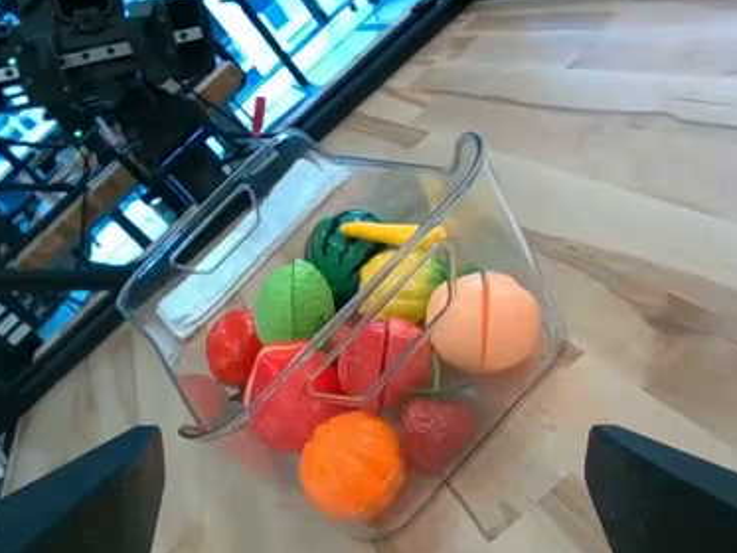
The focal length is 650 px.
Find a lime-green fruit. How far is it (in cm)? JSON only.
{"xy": [293, 309], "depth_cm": 37.0}
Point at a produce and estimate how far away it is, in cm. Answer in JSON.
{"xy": [350, 473], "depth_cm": 27.7}
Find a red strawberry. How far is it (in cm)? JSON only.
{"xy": [439, 421], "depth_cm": 28.7}
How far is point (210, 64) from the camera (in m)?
0.540
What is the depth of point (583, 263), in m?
0.332
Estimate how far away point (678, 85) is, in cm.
38.1
